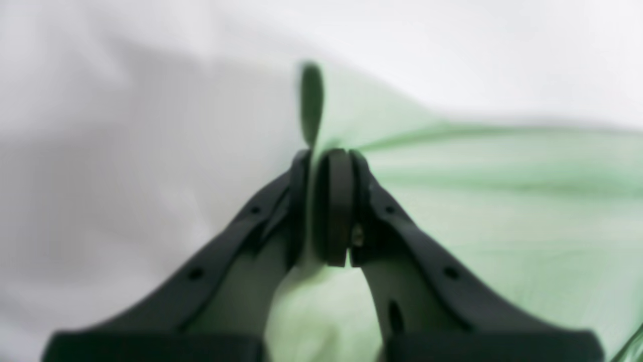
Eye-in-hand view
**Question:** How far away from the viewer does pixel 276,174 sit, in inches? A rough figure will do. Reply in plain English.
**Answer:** In camera coordinates, pixel 276,174 has a depth of 6 inches.

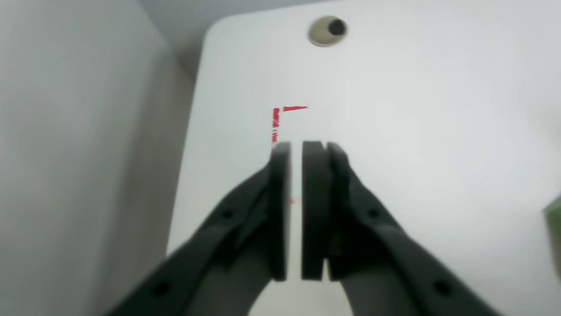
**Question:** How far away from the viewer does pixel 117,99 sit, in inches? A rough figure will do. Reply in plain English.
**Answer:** In camera coordinates, pixel 117,99 has a depth of 24 inches.

